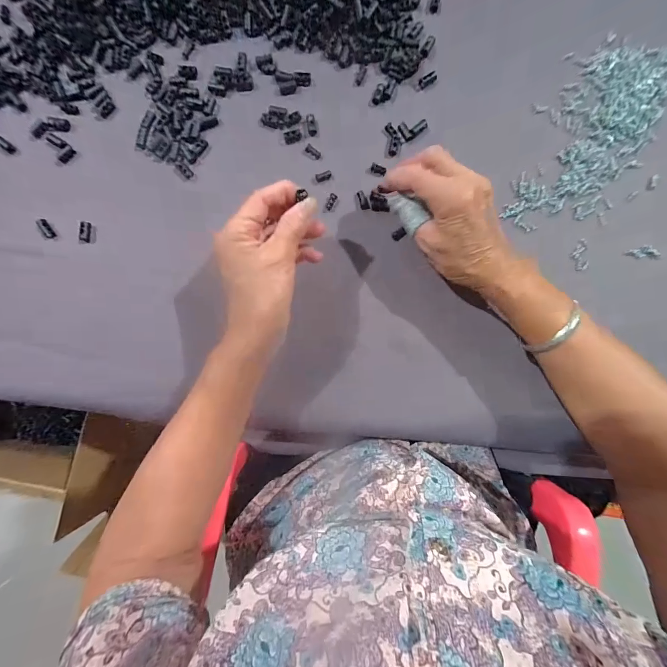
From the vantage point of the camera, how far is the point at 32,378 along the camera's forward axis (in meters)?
0.344

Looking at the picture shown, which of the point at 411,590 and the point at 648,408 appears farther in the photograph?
the point at 648,408

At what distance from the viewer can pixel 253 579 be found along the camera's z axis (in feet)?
0.735

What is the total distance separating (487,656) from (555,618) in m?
0.050

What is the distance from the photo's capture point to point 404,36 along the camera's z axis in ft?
1.129

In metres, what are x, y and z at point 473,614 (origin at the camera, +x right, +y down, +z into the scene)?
(0.083, 0.167, 0.190)

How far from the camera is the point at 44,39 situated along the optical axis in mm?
335

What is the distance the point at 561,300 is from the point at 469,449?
21.4cm

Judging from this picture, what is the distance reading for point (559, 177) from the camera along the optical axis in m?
0.341

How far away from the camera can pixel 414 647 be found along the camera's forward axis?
0.570 ft

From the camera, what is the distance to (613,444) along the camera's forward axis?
266mm

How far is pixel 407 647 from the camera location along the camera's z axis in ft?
0.576

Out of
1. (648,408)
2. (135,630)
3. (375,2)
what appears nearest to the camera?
(135,630)

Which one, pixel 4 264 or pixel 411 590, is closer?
pixel 411 590

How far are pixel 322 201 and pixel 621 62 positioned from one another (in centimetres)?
35.5

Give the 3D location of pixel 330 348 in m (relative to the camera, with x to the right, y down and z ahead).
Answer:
(-0.003, 0.015, 0.314)

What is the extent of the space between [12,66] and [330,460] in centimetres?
54.6

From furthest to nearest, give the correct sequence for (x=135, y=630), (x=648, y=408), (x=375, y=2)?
(x=375, y=2) → (x=648, y=408) → (x=135, y=630)

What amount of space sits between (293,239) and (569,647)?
0.999ft

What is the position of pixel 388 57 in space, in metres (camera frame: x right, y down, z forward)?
(0.058, -0.290, 0.336)

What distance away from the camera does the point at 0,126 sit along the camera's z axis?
0.334 metres

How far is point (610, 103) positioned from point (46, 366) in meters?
0.677

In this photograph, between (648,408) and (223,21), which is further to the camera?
(223,21)
